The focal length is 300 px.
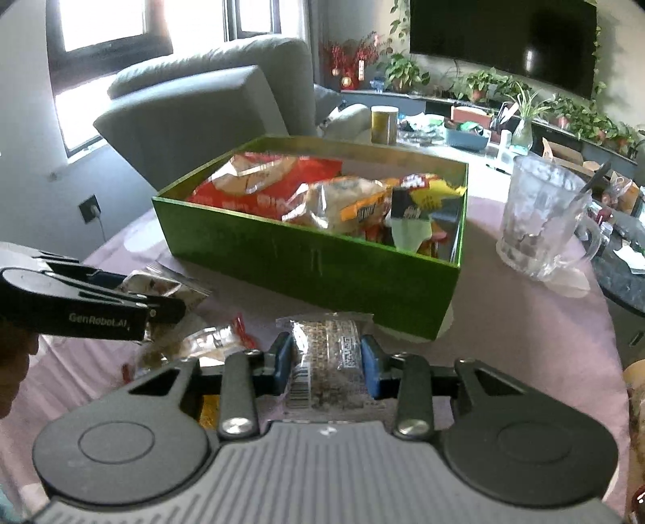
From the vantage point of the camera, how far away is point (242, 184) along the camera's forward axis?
240mm

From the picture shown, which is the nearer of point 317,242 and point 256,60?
point 317,242

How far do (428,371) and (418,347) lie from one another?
0.407ft

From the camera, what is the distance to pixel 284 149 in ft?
1.258

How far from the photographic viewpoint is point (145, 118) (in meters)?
0.519

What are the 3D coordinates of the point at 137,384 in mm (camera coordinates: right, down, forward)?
(-52, 33, 67)

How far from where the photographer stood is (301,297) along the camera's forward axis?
0.235 metres

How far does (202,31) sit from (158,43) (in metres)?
0.438

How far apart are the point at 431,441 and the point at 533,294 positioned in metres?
0.245

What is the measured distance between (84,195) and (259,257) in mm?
1058

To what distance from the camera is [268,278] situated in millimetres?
239

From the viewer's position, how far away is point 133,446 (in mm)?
42

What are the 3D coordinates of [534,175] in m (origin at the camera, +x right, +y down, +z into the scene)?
(0.174, -0.077, 0.197)

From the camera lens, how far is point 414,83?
1.855 metres

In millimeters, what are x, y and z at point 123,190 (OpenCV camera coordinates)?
(-827, -315, 998)

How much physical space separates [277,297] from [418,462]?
20.4 cm

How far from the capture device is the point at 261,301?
9.38 inches

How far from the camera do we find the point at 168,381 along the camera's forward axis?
7.6 cm

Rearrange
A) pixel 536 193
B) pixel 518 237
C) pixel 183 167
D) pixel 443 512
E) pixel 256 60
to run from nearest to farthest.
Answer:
pixel 443 512
pixel 536 193
pixel 518 237
pixel 256 60
pixel 183 167

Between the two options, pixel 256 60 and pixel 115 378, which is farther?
pixel 256 60

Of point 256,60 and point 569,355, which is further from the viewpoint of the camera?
point 256,60

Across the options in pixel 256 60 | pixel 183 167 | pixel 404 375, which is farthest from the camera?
pixel 183 167

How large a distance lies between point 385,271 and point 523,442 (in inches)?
5.63
